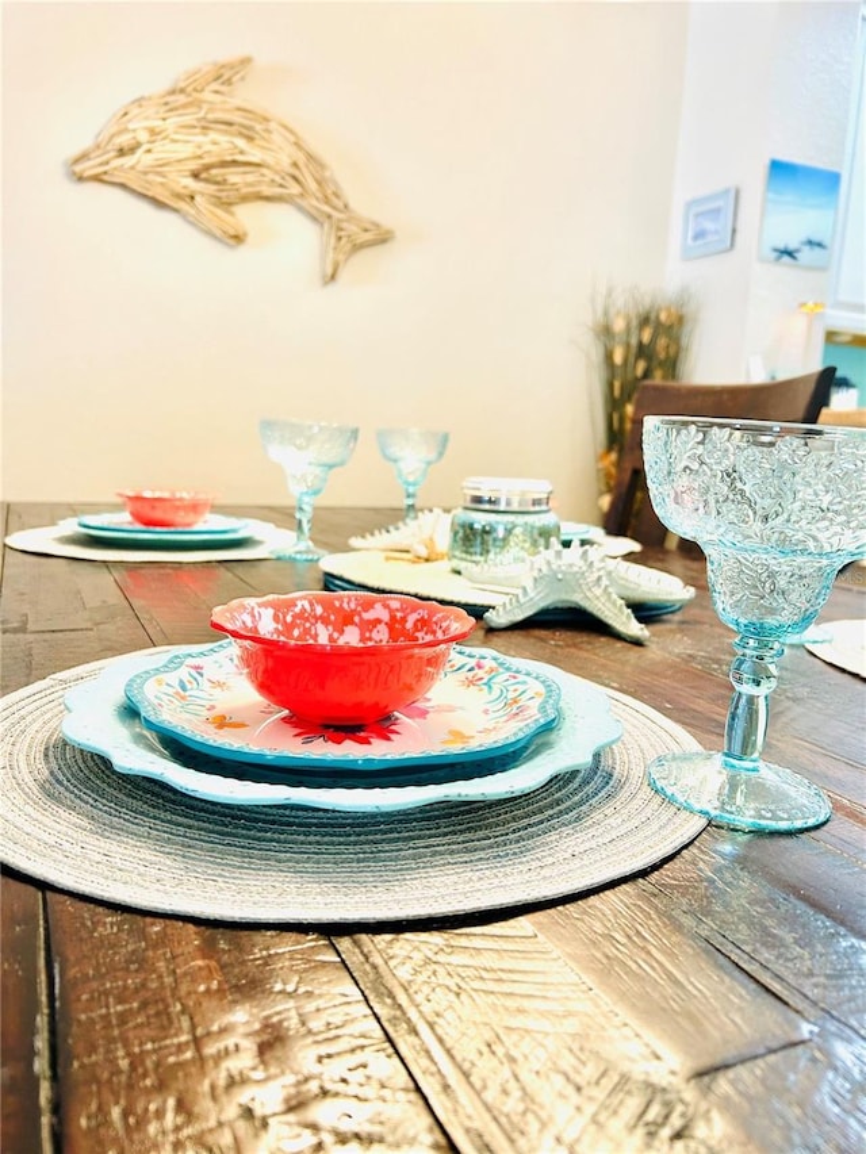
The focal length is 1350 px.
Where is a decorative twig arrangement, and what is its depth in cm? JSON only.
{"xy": [221, 163], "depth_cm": 284.4}
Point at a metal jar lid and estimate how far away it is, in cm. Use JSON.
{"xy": [506, 493], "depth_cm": 126.1}
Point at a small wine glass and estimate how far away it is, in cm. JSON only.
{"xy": [306, 468], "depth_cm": 153.2}
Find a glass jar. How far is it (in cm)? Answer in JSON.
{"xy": [502, 521], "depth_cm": 127.0}
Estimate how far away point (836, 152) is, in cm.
323.5
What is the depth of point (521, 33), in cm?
321.7
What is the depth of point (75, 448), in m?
2.87
